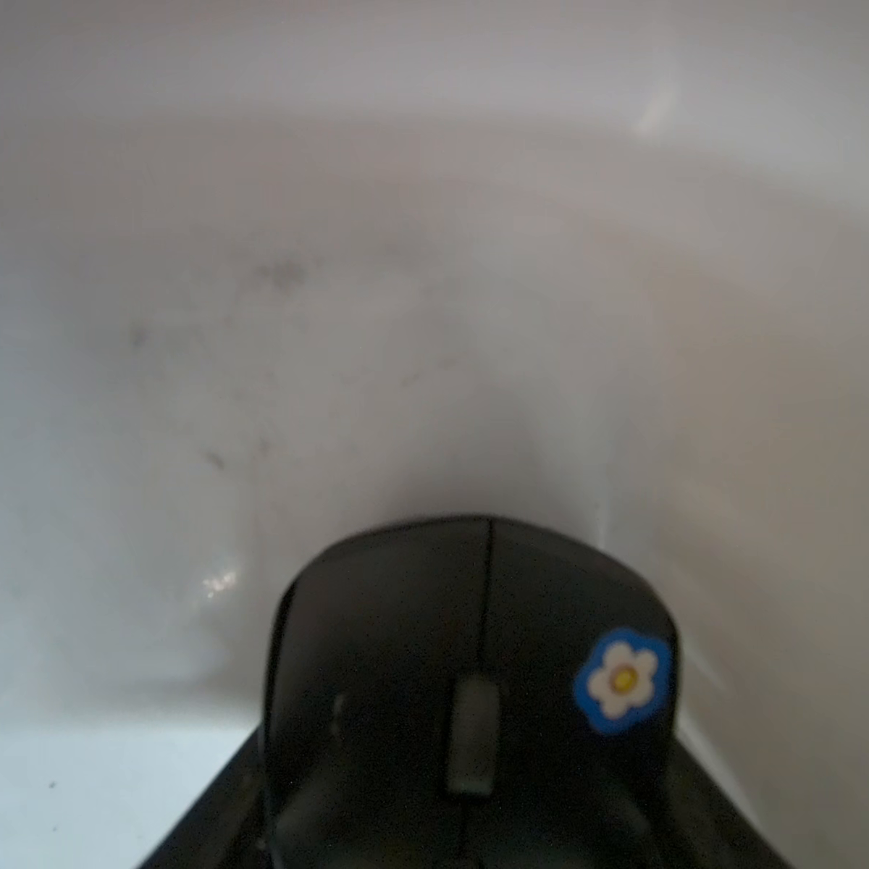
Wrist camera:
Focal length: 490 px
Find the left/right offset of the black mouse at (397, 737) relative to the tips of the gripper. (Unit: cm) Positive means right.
-0.8
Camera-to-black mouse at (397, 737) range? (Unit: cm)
6.4
